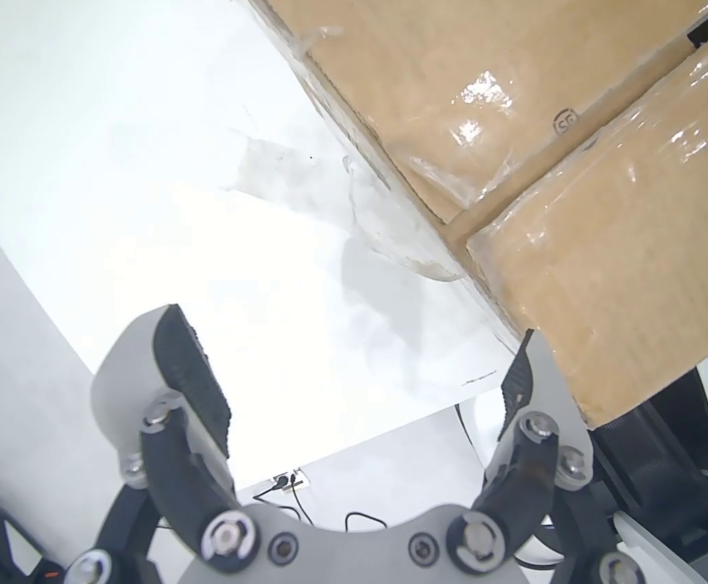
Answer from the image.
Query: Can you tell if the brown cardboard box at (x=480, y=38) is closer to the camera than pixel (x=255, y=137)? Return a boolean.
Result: True
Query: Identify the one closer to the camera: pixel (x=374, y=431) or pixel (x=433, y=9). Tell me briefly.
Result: Going with pixel (x=433, y=9).
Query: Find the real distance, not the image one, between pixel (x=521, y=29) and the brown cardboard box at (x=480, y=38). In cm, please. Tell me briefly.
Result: Around 1.4 centimetres, point to point.
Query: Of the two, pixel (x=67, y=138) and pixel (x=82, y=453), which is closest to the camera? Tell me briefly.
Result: Looks like pixel (x=67, y=138).
